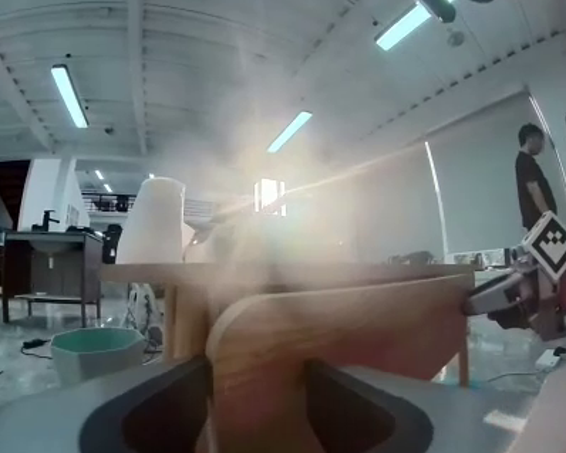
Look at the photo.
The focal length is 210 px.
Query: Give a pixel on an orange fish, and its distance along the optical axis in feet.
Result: I can't answer that: there isn't an orange fish in the photo.
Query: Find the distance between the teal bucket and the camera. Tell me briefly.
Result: That's 0.9 feet.
